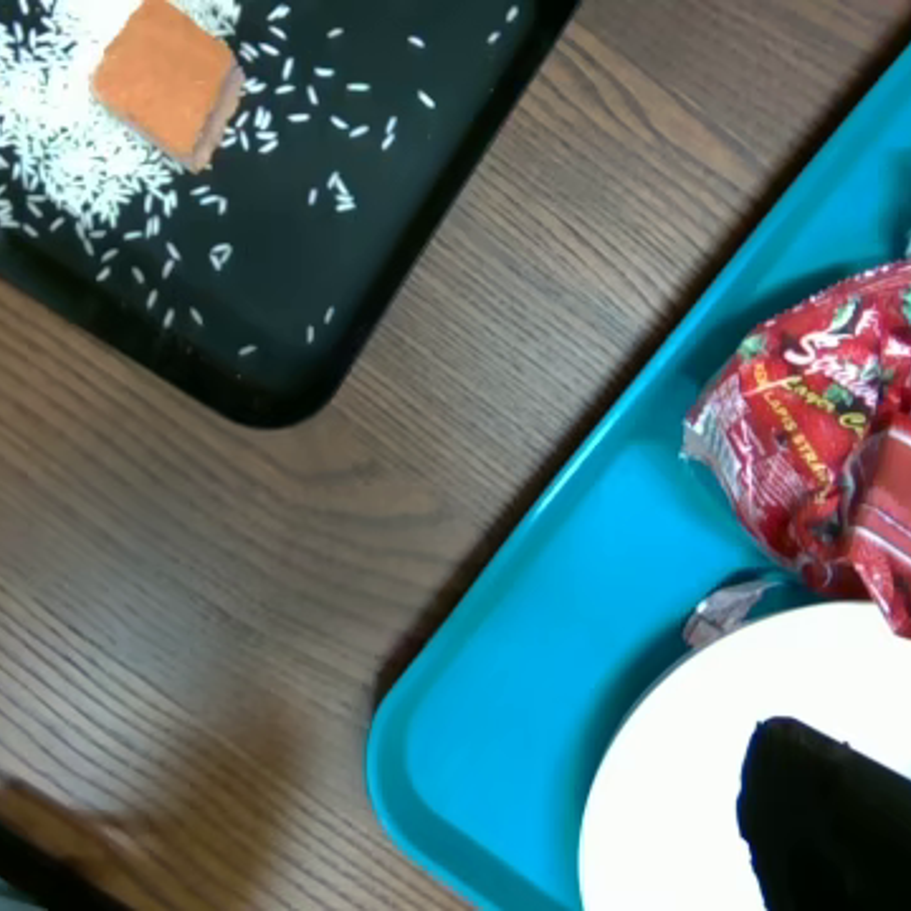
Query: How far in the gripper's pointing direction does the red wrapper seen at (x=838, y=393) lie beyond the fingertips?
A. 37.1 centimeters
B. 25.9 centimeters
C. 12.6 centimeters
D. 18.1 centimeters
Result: D
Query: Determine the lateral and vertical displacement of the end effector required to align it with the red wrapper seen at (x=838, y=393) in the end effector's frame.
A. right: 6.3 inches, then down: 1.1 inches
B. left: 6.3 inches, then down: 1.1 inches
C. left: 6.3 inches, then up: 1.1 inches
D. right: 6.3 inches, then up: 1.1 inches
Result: A
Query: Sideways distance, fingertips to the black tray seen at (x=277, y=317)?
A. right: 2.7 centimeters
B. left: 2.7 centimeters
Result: B
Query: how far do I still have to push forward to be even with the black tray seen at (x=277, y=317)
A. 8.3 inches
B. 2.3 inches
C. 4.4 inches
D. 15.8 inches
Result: A
